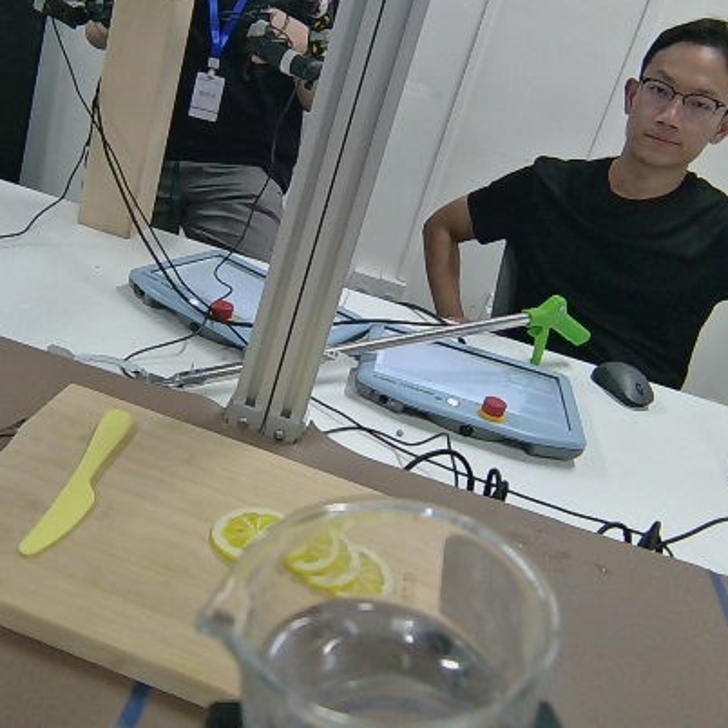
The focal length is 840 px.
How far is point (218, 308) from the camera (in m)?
1.08
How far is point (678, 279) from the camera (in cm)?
152.1
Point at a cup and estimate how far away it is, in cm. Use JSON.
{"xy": [373, 611], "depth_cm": 17.7}
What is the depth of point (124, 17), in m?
1.26
